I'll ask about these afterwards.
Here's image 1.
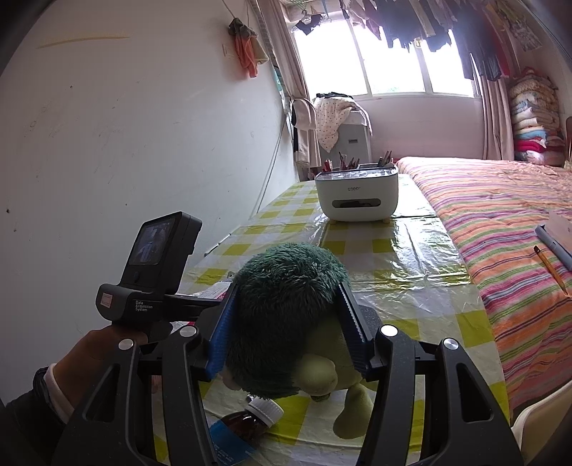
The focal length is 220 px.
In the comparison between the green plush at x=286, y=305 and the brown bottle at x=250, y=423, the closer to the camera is the green plush.
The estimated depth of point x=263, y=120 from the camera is 48.1 in.
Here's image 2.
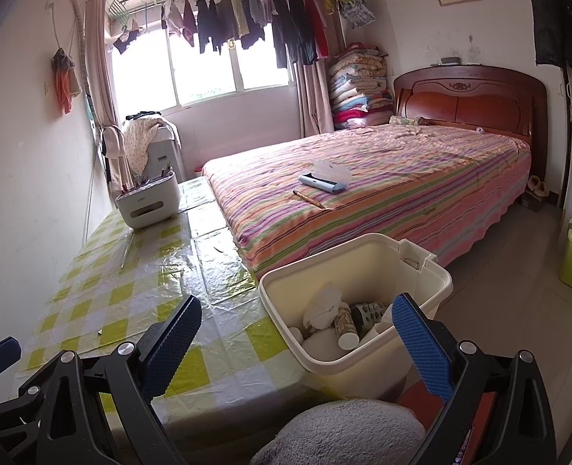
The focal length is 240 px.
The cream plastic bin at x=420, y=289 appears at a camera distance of 11.9 in.
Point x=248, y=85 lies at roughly 101.1 in from the camera.
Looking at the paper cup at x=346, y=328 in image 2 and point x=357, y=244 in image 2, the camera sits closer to the paper cup at x=346, y=328 in image 2.
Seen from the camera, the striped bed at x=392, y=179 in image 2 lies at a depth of 23.5 in.
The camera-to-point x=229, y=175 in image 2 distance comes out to 40.0 in.
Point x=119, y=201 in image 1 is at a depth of 18.8 in.
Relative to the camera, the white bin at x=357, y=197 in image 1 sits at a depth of 18.3 in.
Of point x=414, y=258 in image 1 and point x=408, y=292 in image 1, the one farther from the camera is point x=414, y=258 in image 1.
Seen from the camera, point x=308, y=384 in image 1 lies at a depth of 3.5 in.
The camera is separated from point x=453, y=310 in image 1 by 8.4 in.
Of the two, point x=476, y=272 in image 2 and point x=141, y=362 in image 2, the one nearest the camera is point x=141, y=362 in image 2.
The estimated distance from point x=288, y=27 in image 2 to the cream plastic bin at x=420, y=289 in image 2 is 107.9 in.
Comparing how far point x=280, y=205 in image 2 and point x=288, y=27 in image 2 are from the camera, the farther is point x=288, y=27 in image 2.
